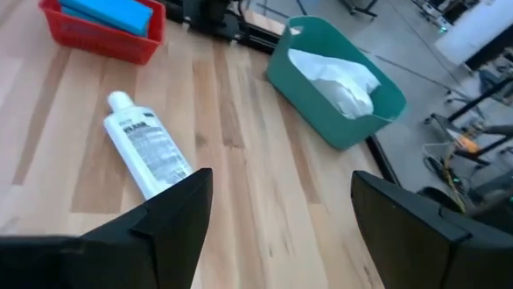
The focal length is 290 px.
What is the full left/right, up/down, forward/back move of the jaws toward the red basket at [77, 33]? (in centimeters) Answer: Looks like 25.5 centimetres left, 4.7 centimetres up and 31.2 centimetres forward.
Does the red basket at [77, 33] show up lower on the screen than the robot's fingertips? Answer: No.
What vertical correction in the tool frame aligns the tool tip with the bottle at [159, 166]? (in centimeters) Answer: The up/down offset of the bottle at [159, 166] from the tool axis, in gripper coordinates, is 9.3 centimetres down.
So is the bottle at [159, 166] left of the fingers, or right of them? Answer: left
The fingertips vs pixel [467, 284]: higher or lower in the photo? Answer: The fingertips are higher in the photo.
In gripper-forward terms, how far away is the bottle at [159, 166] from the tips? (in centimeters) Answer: I'd say 19.1 centimetres.
